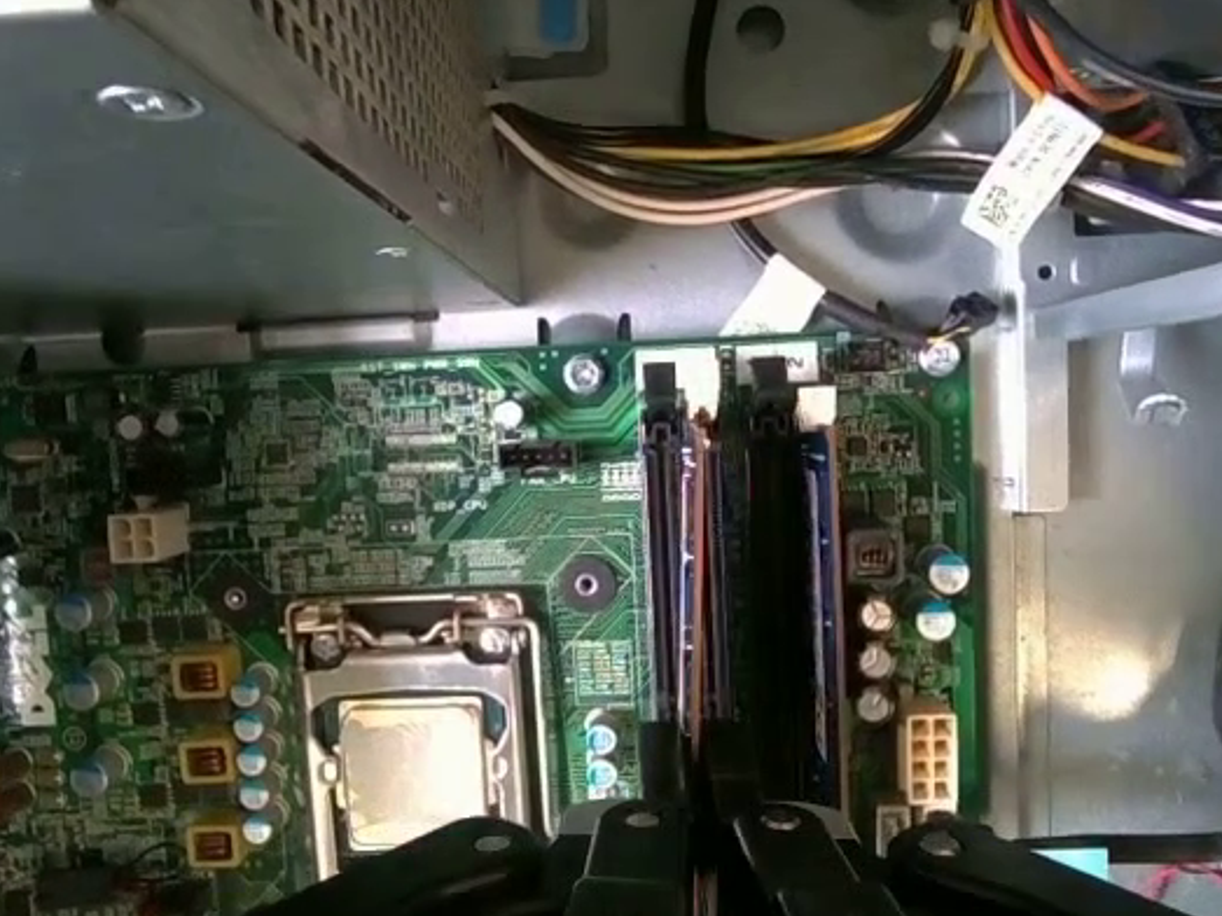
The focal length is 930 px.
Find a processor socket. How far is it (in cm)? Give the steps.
Location: (419, 683)
Edges: (307, 739), (541, 709)
Apparent size = √((541 − 307)² + (739 − 709)²) = 236 px
Real size ≈ 4.9 cm
Distance = focal length × real size / apparent size = 930 × 4.9 / 236 = 19.3 cm
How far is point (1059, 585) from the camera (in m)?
0.21
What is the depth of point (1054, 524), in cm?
20.5
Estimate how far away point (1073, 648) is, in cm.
20.8
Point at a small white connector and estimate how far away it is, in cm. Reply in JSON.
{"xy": [148, 533], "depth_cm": 18.7}
